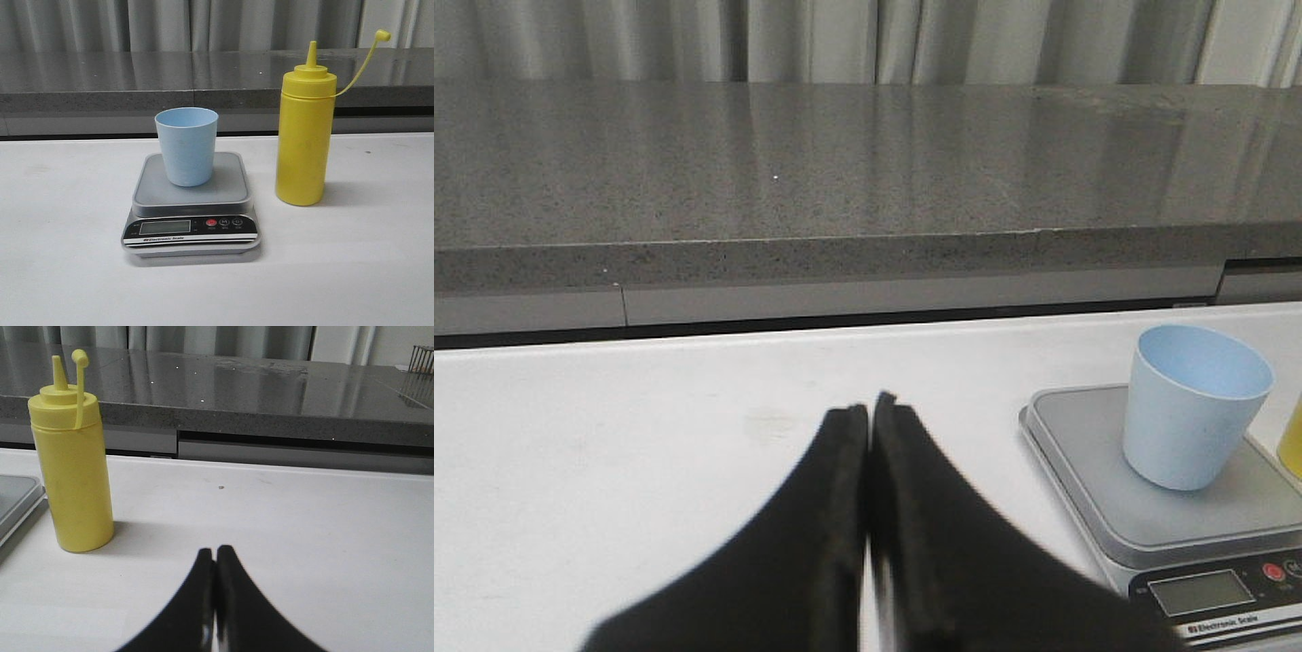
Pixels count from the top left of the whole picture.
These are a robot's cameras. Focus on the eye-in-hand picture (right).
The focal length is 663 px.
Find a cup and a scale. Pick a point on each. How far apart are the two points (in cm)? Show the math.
Cup: at (1193, 423), depth ≈ 38.3 cm
Scale: at (1194, 504), depth ≈ 40.7 cm
Gap across the image ≈ 5.5 cm
Depth gap = 40.7 − 38.3 = 2.4 cm
Straight-line distance = √(gap across the image² + depth gap²) = √(5.5² + 2.4²) = 6.0 cm
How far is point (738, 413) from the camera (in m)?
0.519
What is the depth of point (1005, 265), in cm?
62.5
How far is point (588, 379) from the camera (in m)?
0.547
